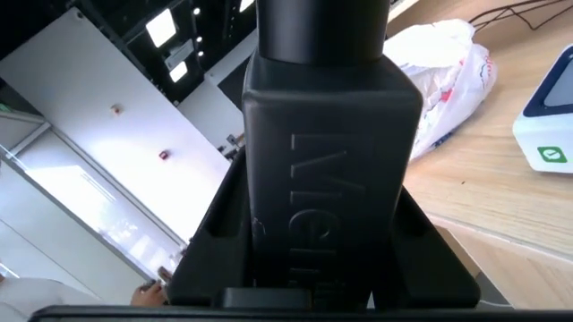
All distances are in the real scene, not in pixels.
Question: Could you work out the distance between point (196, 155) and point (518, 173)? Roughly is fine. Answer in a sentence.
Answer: Point (518, 173) lies at a distance from point (196, 155) of about 351 centimetres.

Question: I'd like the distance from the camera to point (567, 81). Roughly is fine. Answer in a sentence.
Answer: Seen from the camera, point (567, 81) lies at a depth of 25 centimetres.

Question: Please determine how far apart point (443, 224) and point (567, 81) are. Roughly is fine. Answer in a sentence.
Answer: The distance from point (443, 224) to point (567, 81) is 18 centimetres.

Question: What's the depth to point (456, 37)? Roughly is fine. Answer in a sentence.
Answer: The camera sees point (456, 37) at a depth of 46 centimetres.

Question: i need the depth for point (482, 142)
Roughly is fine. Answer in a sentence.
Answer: The distance from the camera to point (482, 142) is 38 centimetres.

